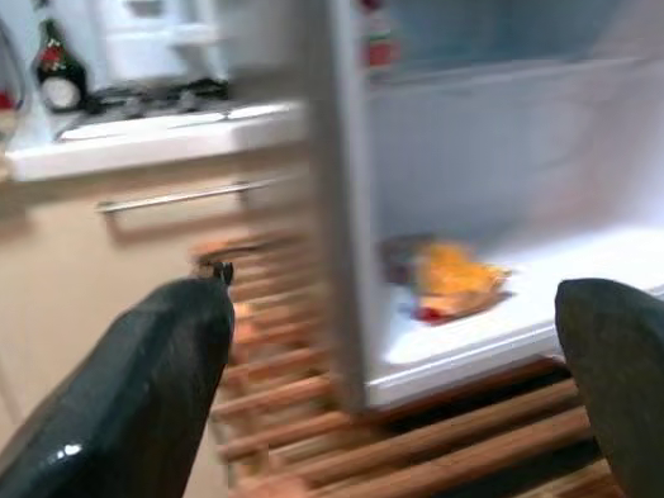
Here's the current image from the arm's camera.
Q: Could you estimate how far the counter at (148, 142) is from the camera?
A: 26 inches.
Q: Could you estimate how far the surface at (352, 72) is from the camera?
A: 11 inches.
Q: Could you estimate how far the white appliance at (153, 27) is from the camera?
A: 35 inches.
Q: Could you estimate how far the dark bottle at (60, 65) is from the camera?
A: 40 inches.
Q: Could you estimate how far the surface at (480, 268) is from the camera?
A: 17 inches.
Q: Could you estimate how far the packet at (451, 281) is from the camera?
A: 17 inches.
